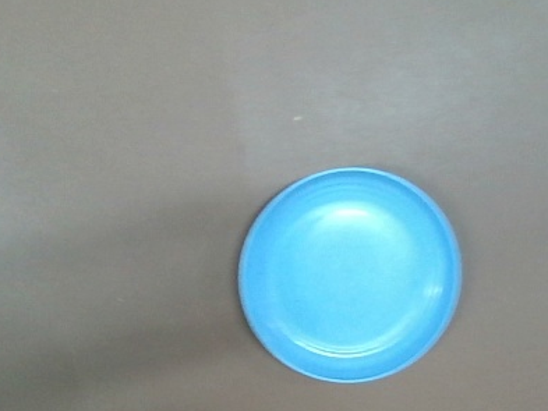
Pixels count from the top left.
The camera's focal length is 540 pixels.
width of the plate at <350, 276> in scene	20 centimetres.
